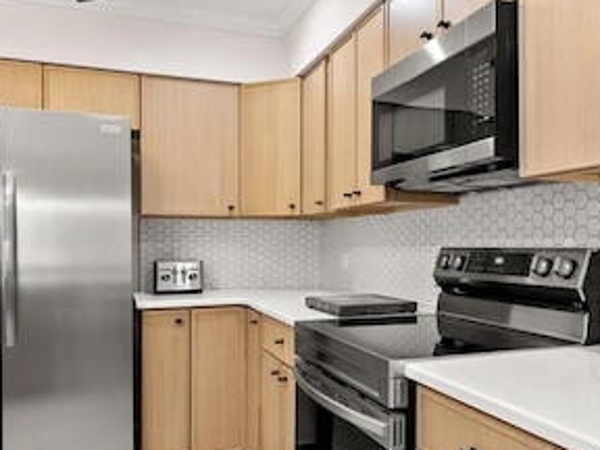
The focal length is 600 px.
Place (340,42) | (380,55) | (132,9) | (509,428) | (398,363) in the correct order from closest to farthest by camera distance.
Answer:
(509,428), (398,363), (380,55), (340,42), (132,9)

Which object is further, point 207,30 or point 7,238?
point 207,30

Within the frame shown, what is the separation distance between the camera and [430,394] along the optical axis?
4.32 ft

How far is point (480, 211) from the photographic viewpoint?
2186mm

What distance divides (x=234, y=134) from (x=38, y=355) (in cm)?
160

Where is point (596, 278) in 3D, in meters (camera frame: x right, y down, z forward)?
(0.83, 0.15, 1.58)

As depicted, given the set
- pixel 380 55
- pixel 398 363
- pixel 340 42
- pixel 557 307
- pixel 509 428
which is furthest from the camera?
pixel 340 42

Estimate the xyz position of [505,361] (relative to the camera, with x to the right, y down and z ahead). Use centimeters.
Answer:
(50, 33, 139)

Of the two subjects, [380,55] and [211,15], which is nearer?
[380,55]

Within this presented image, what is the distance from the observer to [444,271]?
6.98 feet

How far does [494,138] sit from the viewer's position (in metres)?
1.53

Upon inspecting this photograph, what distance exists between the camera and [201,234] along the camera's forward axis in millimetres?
3795

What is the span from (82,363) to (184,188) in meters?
1.14

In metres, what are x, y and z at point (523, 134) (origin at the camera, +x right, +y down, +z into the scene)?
(0.59, -0.24, 1.51)

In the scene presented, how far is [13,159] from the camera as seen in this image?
2777mm

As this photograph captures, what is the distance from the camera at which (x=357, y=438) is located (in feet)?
5.27

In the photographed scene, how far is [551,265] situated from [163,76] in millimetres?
2580

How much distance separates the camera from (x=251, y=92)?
3604 millimetres

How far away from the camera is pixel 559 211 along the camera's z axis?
1.78m

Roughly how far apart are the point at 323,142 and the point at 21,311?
1.58m

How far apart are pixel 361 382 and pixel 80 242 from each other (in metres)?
1.75

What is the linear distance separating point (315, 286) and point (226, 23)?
1.71 m
